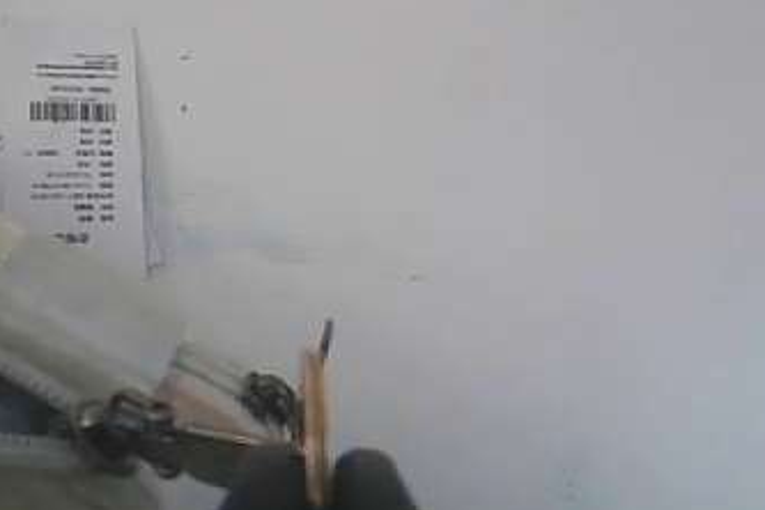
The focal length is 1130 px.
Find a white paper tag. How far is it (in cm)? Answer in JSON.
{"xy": [72, 83], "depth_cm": 42.1}
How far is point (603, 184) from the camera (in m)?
0.456
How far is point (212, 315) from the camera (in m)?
0.395
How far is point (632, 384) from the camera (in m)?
0.420
